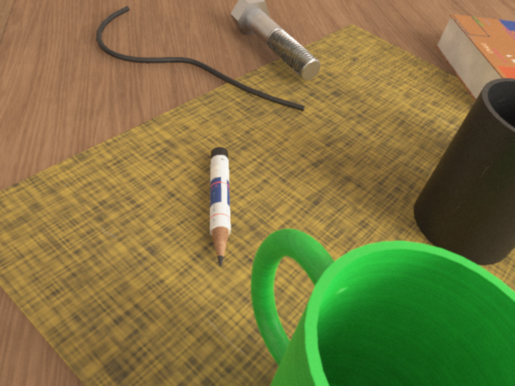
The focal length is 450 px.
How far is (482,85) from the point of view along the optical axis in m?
0.41

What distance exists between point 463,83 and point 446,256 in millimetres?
352

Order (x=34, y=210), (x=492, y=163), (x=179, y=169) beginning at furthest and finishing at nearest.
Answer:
(x=179, y=169), (x=34, y=210), (x=492, y=163)

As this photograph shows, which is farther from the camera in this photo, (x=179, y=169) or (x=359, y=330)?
(x=179, y=169)

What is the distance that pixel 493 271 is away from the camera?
0.910ft

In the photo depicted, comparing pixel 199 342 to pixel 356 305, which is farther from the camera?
pixel 199 342

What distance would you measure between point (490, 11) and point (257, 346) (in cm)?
56.0

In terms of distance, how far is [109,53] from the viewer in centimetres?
37.2

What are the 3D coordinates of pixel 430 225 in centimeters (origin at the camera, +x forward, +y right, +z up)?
(28.3, 10.7, -2.0)

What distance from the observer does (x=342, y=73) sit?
414 millimetres

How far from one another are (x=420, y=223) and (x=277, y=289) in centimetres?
10.9

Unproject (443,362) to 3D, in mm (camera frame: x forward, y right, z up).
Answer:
(160, 66, -60)

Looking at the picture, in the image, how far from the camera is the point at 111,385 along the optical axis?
19.8cm

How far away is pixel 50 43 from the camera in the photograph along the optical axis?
1.236ft

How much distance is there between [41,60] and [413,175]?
298 mm

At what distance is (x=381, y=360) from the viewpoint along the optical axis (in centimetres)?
18.4

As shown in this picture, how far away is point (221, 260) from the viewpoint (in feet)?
0.80
